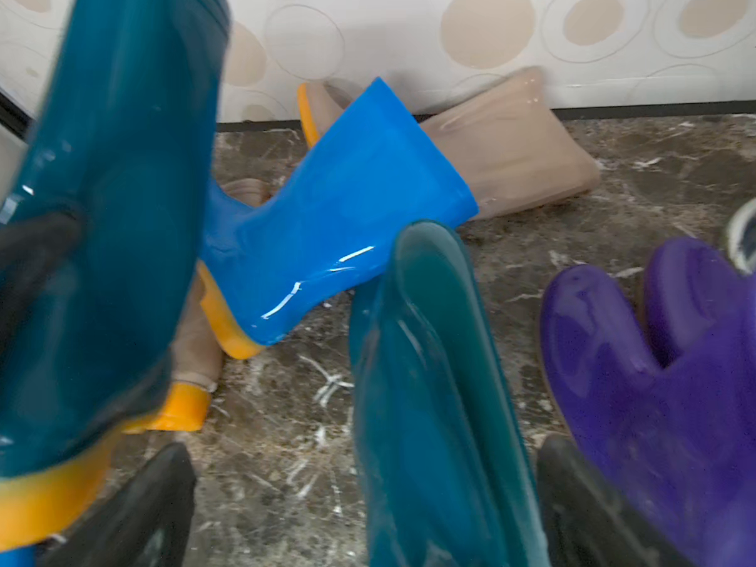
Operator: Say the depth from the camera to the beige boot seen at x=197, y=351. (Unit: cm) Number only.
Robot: 42.4
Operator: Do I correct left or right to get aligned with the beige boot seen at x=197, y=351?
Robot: left
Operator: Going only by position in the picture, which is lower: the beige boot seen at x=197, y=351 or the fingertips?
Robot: the fingertips
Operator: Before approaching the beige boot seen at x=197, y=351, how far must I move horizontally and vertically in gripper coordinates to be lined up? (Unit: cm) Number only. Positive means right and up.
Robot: -17.1, -21.0
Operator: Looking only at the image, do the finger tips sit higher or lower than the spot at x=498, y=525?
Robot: higher
